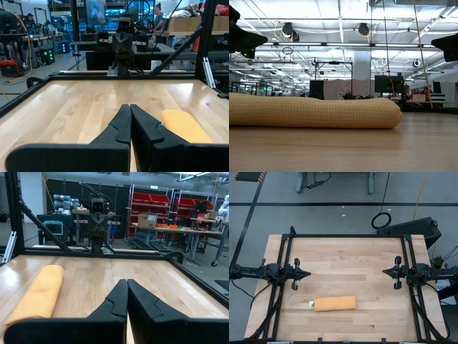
Euclidean pixel column 174, row 205–the towel near column 38, row 296: 402.5 cm
the towel near column 38, row 296 depth: 35.9 cm
pixel column 144, row 320 depth (from camera): 6.7 cm
